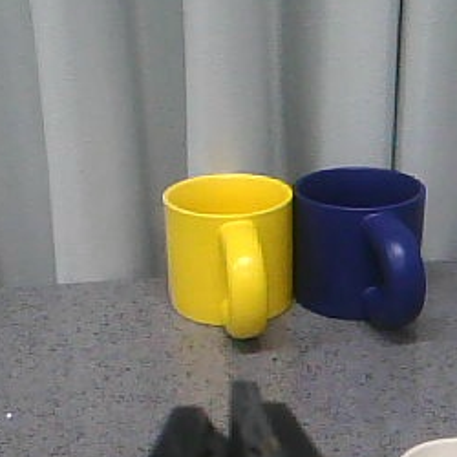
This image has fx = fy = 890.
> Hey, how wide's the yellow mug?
8.3 centimeters
